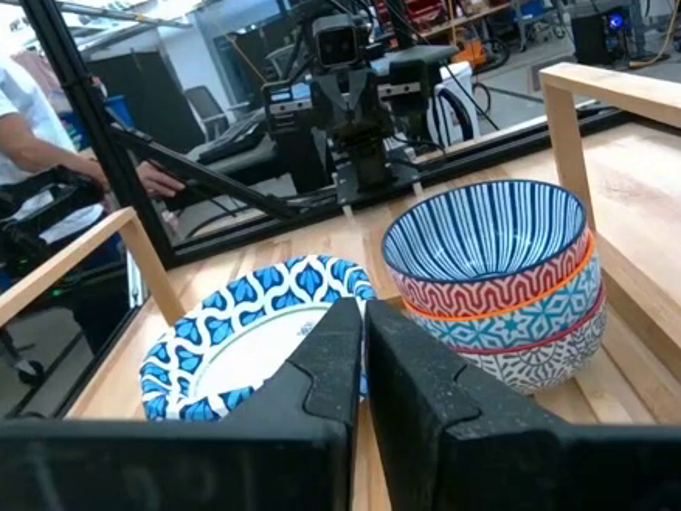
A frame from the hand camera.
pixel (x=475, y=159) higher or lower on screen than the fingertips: Higher.
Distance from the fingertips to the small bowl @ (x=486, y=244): 10.7 in.
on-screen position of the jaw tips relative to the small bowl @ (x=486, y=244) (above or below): Below.
